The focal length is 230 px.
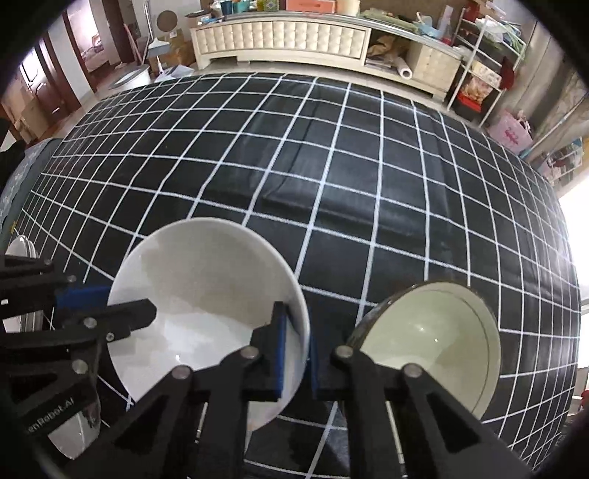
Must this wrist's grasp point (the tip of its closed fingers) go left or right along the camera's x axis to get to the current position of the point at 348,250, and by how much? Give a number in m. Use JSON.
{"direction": "right", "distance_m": 0.039}

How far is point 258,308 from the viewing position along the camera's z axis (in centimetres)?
13.1

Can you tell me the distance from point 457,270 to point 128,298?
9.82 inches

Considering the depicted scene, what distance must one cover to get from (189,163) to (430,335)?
261 mm

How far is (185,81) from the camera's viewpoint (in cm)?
28.5

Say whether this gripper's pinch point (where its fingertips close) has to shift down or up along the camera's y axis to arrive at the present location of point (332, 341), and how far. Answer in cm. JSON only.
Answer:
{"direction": "down", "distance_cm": 2.5}

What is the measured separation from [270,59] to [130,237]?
1.507 m

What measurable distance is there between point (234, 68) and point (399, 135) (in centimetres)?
148.3

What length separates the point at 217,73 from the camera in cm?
28.8

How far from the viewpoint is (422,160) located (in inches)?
8.26

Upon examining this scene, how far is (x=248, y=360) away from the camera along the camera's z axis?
0.230ft

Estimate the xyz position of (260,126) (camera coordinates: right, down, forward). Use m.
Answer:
(-0.039, -0.138, 0.222)

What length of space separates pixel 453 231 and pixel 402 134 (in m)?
0.134

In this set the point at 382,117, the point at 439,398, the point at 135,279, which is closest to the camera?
the point at 439,398

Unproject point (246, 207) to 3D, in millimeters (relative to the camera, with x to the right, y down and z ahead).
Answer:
(-41, -35, 181)

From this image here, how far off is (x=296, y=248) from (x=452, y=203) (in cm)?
17.1

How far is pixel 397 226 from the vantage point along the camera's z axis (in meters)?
0.177

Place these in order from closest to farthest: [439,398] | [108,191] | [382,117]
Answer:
[439,398], [108,191], [382,117]

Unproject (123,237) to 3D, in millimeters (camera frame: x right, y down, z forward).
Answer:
(-166, -12, 170)

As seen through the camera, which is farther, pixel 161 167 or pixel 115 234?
pixel 161 167

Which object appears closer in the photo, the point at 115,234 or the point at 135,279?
the point at 135,279

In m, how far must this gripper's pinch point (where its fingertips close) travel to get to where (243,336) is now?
0.041

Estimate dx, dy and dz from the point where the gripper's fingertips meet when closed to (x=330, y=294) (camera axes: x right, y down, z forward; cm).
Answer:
(2.3, -0.5, 2.6)

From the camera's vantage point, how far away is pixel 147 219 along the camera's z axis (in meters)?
0.177

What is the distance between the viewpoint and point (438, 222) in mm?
180

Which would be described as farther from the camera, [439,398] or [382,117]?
[382,117]

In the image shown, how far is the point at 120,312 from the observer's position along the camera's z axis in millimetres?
86
